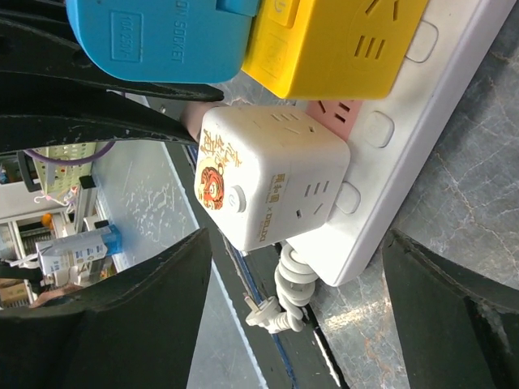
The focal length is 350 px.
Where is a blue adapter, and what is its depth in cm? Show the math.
Location: (153, 36)
Opposite edges: (78, 42), (246, 42)
Size in pixels = 246 - 78 = 168 px
Physical size ~ 5.3 cm
Depth = focal length * physical size / size in pixels = 350 * 5.3 / 168 = 11.0 cm
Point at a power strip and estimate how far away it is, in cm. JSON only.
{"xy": [437, 105], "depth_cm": 14.9}
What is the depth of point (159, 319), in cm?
9.3
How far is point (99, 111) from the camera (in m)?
0.20
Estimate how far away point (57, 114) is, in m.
0.18
